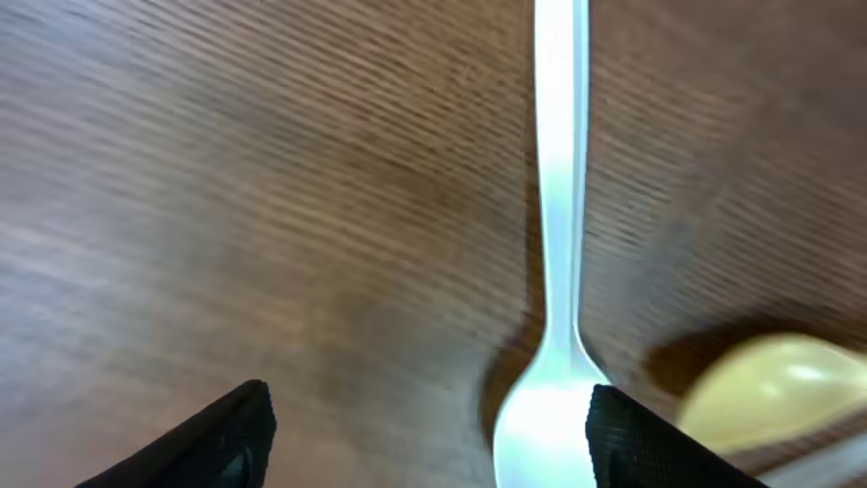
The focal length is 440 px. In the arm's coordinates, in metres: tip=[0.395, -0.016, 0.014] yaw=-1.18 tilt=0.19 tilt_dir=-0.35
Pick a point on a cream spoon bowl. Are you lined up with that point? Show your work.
Cream spoon bowl: at (771, 393)
Where the gripper would land: (418, 352)
Error right in the picture ≈ 0.099 m
Error up in the picture ≈ -0.015 m
Picture right, in the arm's axes = (cos(yaw), sin(yaw)) = (cos(-1.18), sin(-1.18)) = (0.381, -0.925)
Picture up, in the arm's axes = (-sin(yaw), cos(yaw)) = (0.925, 0.381)
Move = error right * picture right + error up * picture up = 0.099 * (0.381, -0.925) + (-0.015) * (0.925, 0.381) = (0.024, -0.097) m
New position = tip + move = (0.395, -0.016) + (0.024, -0.097) = (0.419, -0.113) m
Length of the move = sqrt(0.024^2 + (-0.097)^2) = 0.100 m
Lined up (within 0.02 m)? 0.100 >= 0.02, so no
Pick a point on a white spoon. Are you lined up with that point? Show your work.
White spoon: at (558, 271)
Where the gripper would land: (418, 352)
Error right in the picture ≈ 0.035 m
Error up in the picture ≈ 0.022 m
Picture right, in the arm's axes = (cos(yaw), sin(yaw)) = (cos(-1.18), sin(-1.18)) = (0.381, -0.925)
Picture up, in the arm's axes = (-sin(yaw), cos(yaw)) = (0.925, 0.381)
Move = error right * picture right + error up * picture up = 0.035 * (0.381, -0.925) + 0.022 * (0.925, 0.381) = (0.034, -0.024) m
New position = tip + move = (0.395, -0.016) + (0.034, -0.024) = (0.429, -0.040) m
Length of the move = sqrt(0.034^2 + (-0.024)^2) = 0.042 m
Lined up (within 0.02 m)? 0.042 >= 0.02, so no
